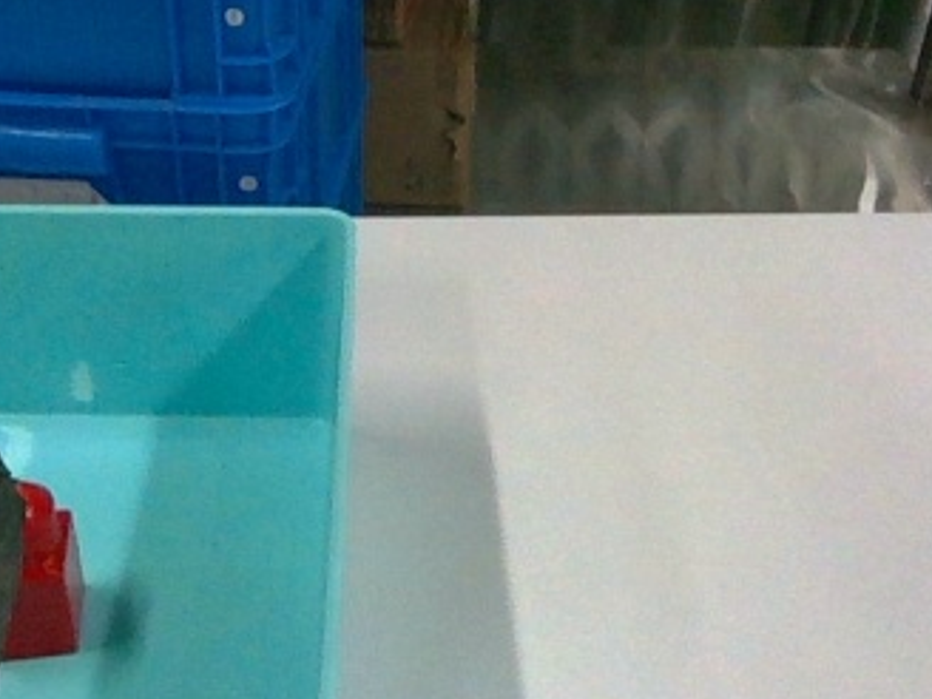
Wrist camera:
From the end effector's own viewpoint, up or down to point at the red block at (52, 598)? Down.
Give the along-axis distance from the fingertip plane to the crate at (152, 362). About 29.4 cm.
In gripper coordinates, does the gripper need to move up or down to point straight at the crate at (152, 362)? Down.
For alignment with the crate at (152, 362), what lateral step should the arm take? 10.6 cm to the left.
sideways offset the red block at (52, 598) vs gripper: 11.5 cm to the left.
